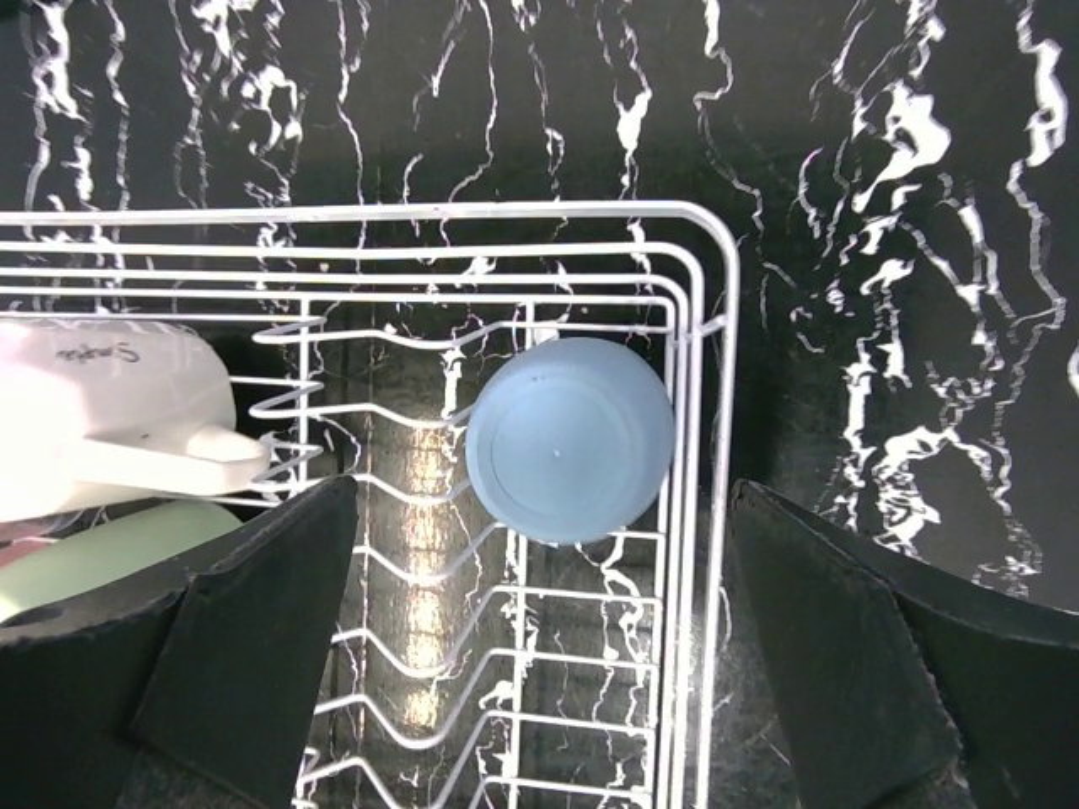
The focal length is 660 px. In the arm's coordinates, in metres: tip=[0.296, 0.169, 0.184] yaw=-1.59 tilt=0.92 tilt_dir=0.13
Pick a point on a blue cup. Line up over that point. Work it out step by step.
Blue cup: pixel (570, 425)
Going straight down, the gripper lands at: (565, 484)
Error right in the picture: about 0.002 m
Error up in the picture: about 0.017 m
Picture right, in the arm's axes = (cos(yaw), sin(yaw)) = (cos(-1.59), sin(-1.59)) = (-0.019, -1.000)
Picture up, in the arm's axes = (-sin(yaw), cos(yaw)) = (1.000, -0.019)
Move = error right * picture right + error up * picture up = 0.002 * (-0.019, -1.000) + 0.017 * (1.000, -0.019) = (0.017, -0.002) m
Target = tip + move = (0.296, 0.169) + (0.017, -0.002) = (0.313, 0.167) m
Length of the move = sqrt(0.017^2 + (-0.002)^2) = 0.017 m
Lined up before the move (within 0.02 m)? 0.017 < 0.02, so yes
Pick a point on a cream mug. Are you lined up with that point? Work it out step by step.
Cream mug: pixel (118, 408)
Going straight down, the gripper lands at: (565, 484)
Error right in the picture: about -0.181 m
Error up in the picture: about 0.026 m
Picture right, in the arm's axes = (cos(yaw), sin(yaw)) = (cos(-1.59), sin(-1.59)) = (-0.019, -1.000)
Picture up, in the arm's axes = (-sin(yaw), cos(yaw)) = (1.000, -0.019)
Move = error right * picture right + error up * picture up = -0.181 * (-0.019, -1.000) + 0.026 * (1.000, -0.019) = (0.029, 0.181) m
Target = tip + move = (0.296, 0.169) + (0.029, 0.181) = (0.325, 0.350) m
Length of the move = sqrt(0.029^2 + 0.181^2) = 0.183 m
Lined up (within 0.02 m)? 0.183 >= 0.02, so no
